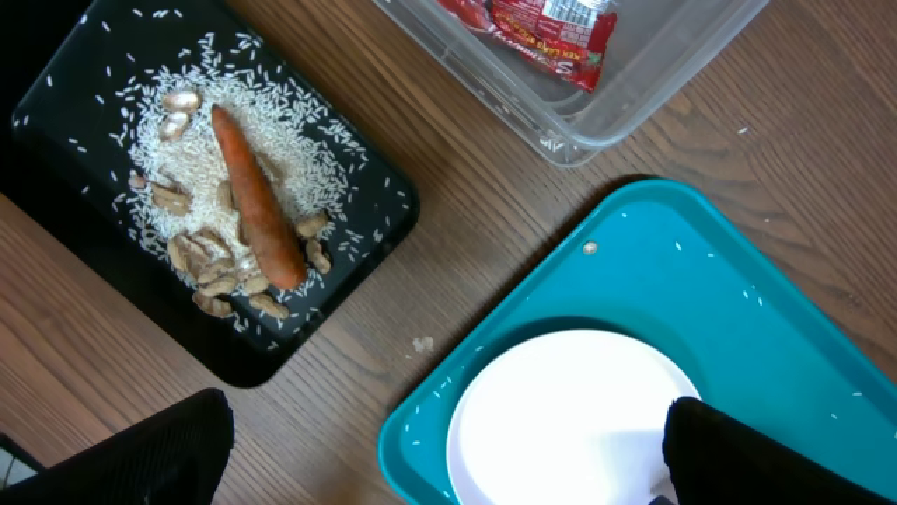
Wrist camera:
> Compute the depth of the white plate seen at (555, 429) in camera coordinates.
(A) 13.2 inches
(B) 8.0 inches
A
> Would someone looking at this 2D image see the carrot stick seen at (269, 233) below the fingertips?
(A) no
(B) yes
A
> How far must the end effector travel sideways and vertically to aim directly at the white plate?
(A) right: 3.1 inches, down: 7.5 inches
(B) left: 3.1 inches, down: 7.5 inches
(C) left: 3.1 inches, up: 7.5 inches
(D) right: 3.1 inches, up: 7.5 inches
A
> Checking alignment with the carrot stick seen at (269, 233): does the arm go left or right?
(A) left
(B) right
A
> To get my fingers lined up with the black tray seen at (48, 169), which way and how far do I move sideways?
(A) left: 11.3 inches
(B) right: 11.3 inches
A
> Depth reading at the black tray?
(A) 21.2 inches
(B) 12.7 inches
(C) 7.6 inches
B
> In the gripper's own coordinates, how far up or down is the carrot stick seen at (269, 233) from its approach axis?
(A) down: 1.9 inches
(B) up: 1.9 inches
A
